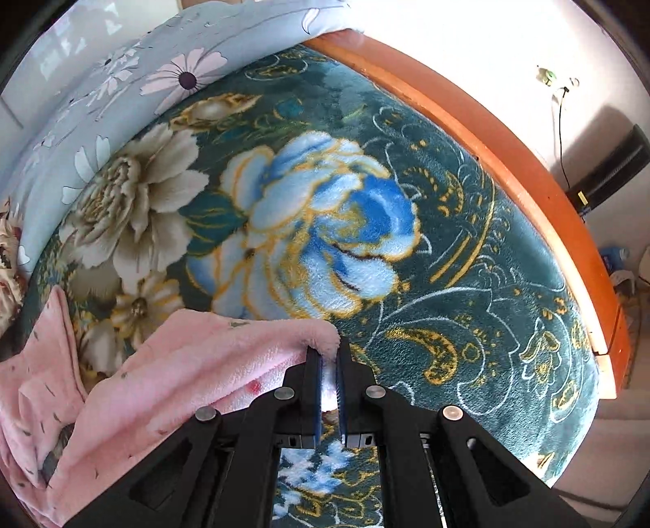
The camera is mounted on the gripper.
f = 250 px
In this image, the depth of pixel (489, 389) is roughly 6 inches.
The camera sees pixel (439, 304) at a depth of 7 inches.
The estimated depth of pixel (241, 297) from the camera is 7 inches.
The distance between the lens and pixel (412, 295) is 7 inches.
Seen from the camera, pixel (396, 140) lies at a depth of 10 inches.
